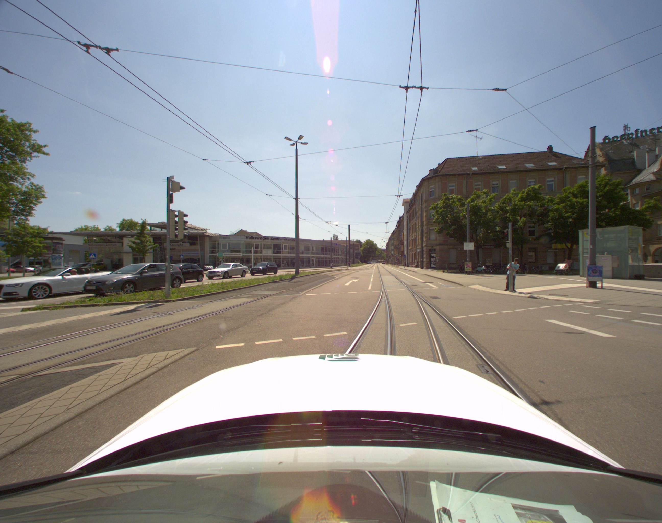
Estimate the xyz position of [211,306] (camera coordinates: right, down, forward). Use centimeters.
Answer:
(-431, 159, 856)

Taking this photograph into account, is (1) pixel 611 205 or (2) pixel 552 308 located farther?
(1) pixel 611 205

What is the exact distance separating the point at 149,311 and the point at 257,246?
2050 inches

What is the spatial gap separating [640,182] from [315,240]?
60772mm

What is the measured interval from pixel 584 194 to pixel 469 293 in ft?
96.0

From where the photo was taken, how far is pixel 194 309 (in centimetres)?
802

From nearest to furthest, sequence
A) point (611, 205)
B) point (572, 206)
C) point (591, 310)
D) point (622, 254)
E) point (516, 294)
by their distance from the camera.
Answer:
point (591, 310) → point (516, 294) → point (622, 254) → point (611, 205) → point (572, 206)

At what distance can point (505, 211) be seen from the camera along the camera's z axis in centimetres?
3346

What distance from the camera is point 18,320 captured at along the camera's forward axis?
6.31 metres

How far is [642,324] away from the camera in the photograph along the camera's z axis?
6058 mm

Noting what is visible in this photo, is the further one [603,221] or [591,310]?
[603,221]

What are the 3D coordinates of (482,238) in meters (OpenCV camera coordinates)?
(19.12, -2.83, 32.21)

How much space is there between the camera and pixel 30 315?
6.83 m

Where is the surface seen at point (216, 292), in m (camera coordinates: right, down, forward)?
(-5.63, 1.52, 11.70)

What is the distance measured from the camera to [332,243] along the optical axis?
72965mm

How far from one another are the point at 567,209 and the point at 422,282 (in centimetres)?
2508

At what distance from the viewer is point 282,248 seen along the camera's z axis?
2224 inches

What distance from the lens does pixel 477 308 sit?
27.4ft

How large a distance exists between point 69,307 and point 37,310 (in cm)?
73

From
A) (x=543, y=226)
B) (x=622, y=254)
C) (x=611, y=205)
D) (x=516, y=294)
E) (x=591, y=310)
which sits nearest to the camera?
(x=591, y=310)

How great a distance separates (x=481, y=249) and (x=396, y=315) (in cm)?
3949

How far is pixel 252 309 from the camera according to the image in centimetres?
780

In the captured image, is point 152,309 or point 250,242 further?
point 250,242
